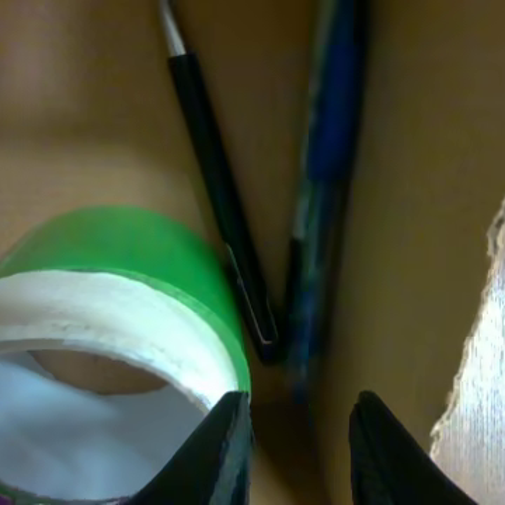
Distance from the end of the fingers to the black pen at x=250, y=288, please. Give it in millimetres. 87
